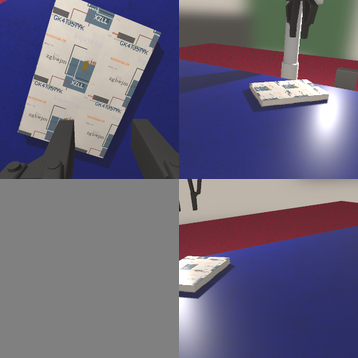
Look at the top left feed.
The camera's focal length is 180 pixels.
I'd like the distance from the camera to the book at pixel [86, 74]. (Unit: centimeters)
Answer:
27.0 centimeters
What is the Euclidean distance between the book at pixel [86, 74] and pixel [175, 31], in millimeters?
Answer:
152 millimeters
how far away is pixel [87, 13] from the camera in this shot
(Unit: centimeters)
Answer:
24.5 centimeters
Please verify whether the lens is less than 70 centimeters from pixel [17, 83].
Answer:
yes
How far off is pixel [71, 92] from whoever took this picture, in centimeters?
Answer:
27.8 centimeters
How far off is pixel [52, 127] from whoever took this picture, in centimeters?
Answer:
29.4 centimeters
